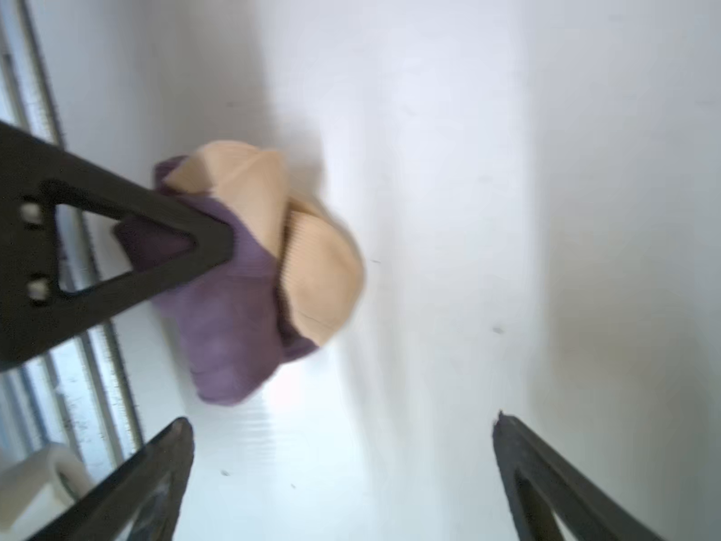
<question>does the spot at x=377, y=424 sit further than 40 cm away from the lens</question>
<answer>no</answer>
<question>From the camera, how far is the spot at x=305, y=436, in centimetres? Digits only.</question>
<answer>18.4</answer>
<question>Between the spot at x=305, y=436 and the spot at x=634, y=99, what's the distance, in centimetres? Digits only.</question>
<answer>23.7</answer>
<question>Does the spot at x=634, y=99 sit beyond the 11 cm mark from the camera?</question>
<answer>yes</answer>
